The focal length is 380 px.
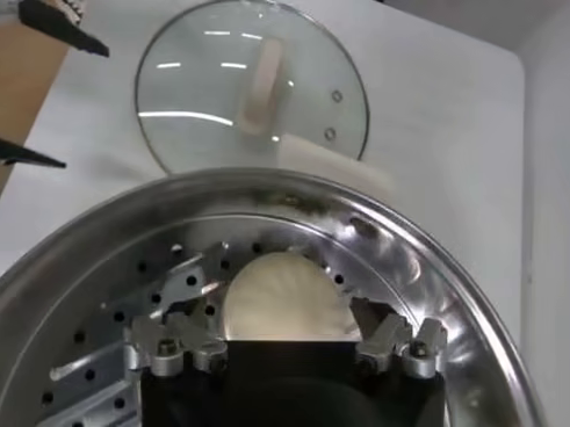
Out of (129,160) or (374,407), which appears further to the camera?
(129,160)

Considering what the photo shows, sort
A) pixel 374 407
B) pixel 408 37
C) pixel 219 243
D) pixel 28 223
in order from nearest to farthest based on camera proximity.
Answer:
pixel 374 407 → pixel 219 243 → pixel 28 223 → pixel 408 37

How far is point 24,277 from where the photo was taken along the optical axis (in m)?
0.186

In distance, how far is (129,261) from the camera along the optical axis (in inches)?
9.30

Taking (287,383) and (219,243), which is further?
(219,243)

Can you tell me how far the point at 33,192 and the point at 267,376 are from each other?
353mm

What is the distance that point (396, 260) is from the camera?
0.251m

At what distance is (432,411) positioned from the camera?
12.8 cm

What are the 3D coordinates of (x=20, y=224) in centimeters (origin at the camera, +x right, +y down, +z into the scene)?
(-26.5, 1.1, 36.2)

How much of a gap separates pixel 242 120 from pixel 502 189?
346mm

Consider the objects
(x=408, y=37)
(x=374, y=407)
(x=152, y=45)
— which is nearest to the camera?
(x=374, y=407)

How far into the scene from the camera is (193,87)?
439 mm

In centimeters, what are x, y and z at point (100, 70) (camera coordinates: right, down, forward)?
(-21.2, -16.4, 42.2)

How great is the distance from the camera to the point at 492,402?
204mm

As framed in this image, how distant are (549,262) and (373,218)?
1.084 ft

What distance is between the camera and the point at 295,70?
47.4 cm

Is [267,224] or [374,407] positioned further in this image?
[267,224]

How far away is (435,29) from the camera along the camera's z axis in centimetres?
55.3

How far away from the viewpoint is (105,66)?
0.424 m

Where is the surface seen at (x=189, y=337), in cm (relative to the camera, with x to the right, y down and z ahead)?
(-3.8, 4.9, 14.9)

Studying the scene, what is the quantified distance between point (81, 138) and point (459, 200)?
44.9 cm

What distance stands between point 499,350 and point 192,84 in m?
0.392

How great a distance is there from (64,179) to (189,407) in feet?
1.130
